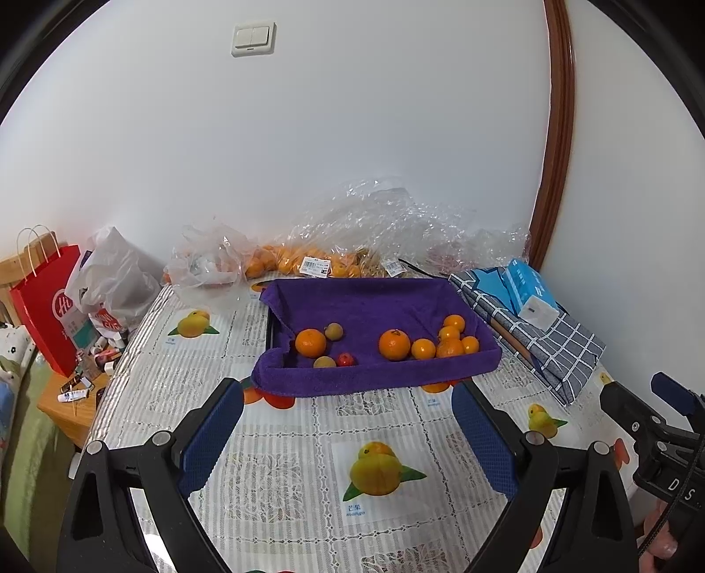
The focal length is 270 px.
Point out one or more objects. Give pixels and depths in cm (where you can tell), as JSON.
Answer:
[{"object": "purple towel", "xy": [375, 304], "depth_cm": 47.8}, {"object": "red paper bag", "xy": [44, 308]}, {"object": "large orange", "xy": [309, 342], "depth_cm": 35.0}, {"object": "white bag", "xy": [113, 282]}]

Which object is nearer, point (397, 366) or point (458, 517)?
point (458, 517)

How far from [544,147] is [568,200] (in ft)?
0.557

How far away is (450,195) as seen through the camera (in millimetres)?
600

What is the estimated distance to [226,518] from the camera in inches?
6.90

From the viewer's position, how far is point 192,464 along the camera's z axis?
6.1cm

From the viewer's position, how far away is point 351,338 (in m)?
0.399

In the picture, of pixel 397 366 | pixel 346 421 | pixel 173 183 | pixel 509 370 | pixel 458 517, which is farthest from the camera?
pixel 173 183

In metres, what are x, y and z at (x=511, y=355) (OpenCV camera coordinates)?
(0.277, 0.084, 0.396)

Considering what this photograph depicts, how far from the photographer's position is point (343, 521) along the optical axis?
191 mm

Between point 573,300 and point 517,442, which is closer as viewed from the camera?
point 517,442

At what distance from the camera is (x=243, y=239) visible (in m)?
0.462

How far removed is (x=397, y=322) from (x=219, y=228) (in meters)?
0.348

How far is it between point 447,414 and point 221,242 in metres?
0.404

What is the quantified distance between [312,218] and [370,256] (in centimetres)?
15.4

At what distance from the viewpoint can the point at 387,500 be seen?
0.211 metres

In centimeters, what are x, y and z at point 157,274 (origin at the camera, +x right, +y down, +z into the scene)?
(-51.2, -8.3, 59.0)

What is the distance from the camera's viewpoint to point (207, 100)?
0.393 metres
